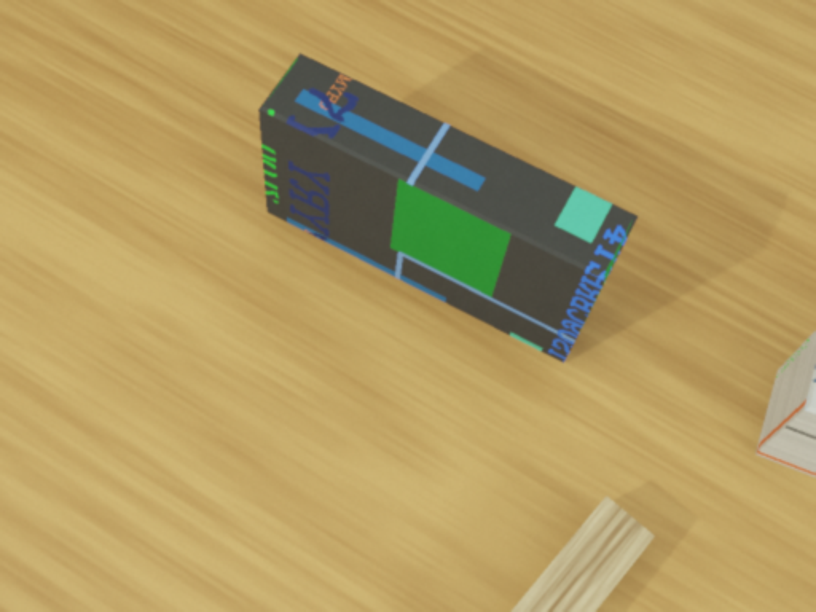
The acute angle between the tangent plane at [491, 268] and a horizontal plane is 90 degrees.
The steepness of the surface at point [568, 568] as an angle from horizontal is 0 degrees.
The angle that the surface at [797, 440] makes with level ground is 90 degrees.
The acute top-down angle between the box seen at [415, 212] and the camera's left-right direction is 28 degrees.
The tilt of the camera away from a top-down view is 26 degrees.
